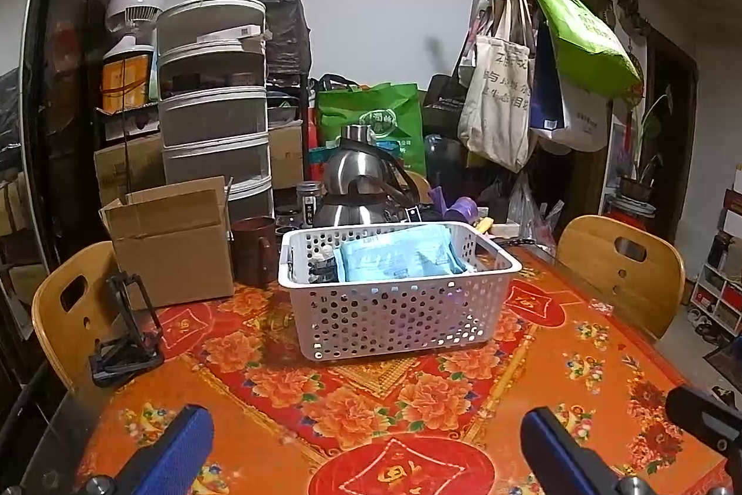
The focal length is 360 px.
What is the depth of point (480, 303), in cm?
44.8
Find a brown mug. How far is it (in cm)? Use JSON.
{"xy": [253, 250], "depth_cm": 63.1}
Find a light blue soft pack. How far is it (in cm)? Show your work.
Pixel: (397, 260)
Edges: (335, 257), (454, 249)
Apparent span = √((454 − 335)² + (257 − 249)²) = 119 px
Real span ≈ 15.0 cm
Depth = focal length × real span ÷ apparent span = 360 × 15.0 ÷ 119 = 45.4 cm
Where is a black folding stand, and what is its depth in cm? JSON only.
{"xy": [131, 322], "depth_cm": 40.1}
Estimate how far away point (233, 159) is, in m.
0.645
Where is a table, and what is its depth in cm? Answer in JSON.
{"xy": [399, 477], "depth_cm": 31.8}
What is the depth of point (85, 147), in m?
0.877
